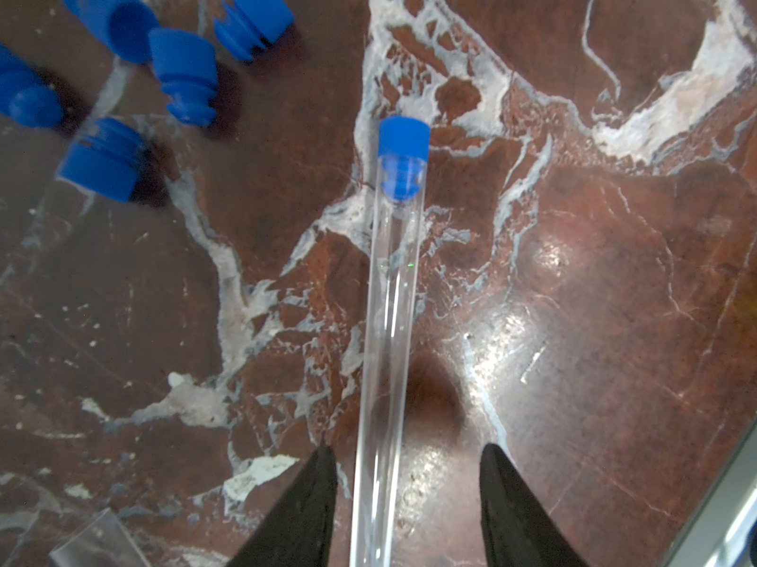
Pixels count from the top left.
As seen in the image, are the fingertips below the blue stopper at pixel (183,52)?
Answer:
Yes.
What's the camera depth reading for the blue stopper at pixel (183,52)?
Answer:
Roughly 8.7 cm from the viewpoint.
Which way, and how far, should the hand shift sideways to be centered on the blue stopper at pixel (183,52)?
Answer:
For the blue stopper at pixel (183,52): 6.1 cm left.
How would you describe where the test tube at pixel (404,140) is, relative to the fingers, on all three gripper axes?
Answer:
That's 0.1 cm left, 8.1 cm up and 3.7 cm forward.
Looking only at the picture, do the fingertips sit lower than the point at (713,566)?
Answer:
No.
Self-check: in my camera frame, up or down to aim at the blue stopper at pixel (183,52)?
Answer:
Up from the camera's view.
